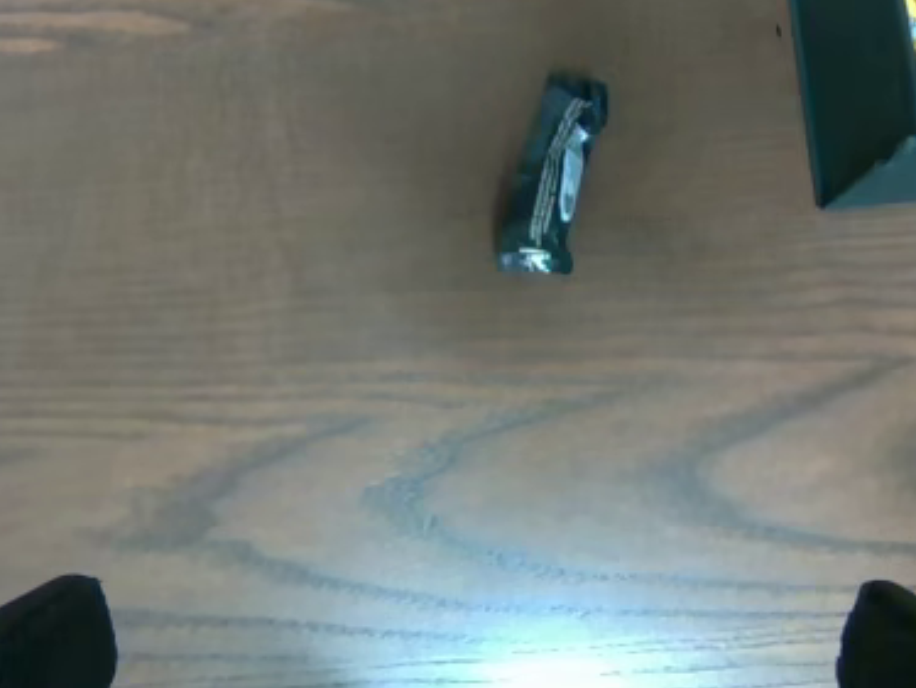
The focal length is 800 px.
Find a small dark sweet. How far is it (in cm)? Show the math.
Location: (574, 106)
Endpoints: (531, 269), (577, 76)
Size in the image = sqrt((577 - 531)^2 + (269 - 76)^2) = 198 px
True size: about 8.2 cm
Distance from the camera = focal length * true size / size in the image = 800 * 8.2 / 198 = 33.1 cm
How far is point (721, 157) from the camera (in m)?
0.330
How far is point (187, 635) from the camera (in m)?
0.321
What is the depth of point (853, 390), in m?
0.315
